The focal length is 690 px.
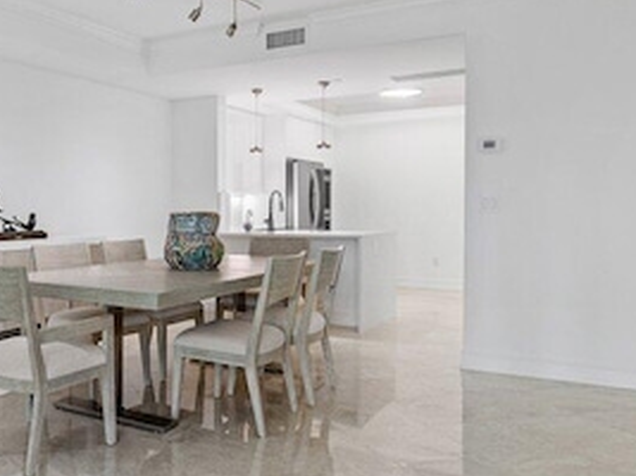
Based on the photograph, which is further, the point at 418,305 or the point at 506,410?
the point at 418,305

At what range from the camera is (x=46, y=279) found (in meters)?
3.04

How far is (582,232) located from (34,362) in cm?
342

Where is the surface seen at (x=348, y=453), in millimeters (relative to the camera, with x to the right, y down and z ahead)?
(106, 930, 3090)

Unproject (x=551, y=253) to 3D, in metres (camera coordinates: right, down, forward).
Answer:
(1.39, 0.09, 4.71)

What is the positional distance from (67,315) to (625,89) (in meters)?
3.53

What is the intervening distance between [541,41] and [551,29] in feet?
0.27

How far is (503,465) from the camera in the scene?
10.1ft

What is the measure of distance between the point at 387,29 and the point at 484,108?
877 millimetres

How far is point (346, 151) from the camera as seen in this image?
1046cm

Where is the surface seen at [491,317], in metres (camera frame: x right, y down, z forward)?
(1.07, 0.52, 4.83)

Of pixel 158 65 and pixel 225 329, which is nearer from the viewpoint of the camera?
pixel 225 329

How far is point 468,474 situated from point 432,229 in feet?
23.7

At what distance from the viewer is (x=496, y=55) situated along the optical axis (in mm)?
4799

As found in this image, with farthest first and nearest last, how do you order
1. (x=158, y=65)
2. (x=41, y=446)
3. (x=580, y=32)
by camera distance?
1. (x=158, y=65)
2. (x=580, y=32)
3. (x=41, y=446)

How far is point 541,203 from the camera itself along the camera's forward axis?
4728mm

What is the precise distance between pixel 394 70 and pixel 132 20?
7.35 feet

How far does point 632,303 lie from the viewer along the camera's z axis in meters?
4.56

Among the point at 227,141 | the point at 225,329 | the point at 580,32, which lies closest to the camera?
the point at 225,329

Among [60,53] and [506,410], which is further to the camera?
[60,53]

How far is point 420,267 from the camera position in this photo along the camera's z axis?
10.1m

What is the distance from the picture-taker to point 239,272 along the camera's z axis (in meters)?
3.65

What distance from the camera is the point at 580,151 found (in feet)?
15.2
